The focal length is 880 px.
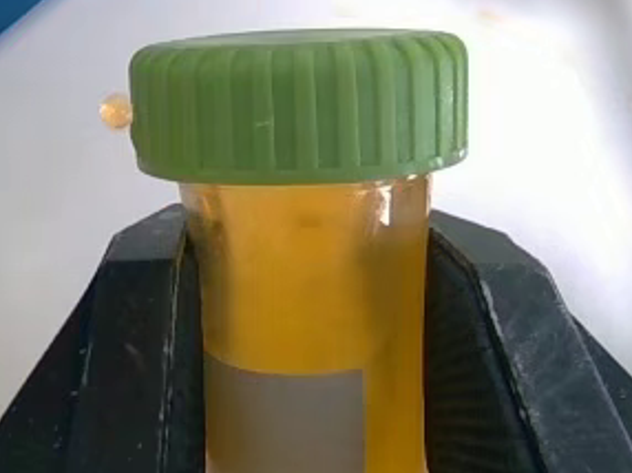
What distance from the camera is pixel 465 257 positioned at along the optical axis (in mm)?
84

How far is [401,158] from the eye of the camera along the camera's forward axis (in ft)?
0.257

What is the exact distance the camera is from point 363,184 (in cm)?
8.0

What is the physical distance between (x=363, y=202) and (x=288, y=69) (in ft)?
0.047

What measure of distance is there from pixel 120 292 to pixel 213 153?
0.049 ft

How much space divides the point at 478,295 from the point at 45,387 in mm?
38

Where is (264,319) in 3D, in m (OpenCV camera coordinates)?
(-0.005, 0.008, 0.083)

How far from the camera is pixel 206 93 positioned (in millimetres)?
76

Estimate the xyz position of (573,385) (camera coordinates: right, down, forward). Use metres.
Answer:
(0.019, 0.011, 0.070)

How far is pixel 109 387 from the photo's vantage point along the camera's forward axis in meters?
0.067

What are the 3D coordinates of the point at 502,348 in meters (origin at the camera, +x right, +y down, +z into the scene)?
(0.015, 0.009, 0.072)

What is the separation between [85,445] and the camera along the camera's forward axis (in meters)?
0.063

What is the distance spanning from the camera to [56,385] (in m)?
0.068

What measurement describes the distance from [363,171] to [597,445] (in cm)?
2.8

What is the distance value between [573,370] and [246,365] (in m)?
0.030

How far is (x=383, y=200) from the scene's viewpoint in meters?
0.081

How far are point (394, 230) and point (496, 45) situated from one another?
0.700 ft

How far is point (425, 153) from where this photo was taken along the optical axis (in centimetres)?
8.0

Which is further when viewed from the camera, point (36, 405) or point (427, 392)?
point (427, 392)
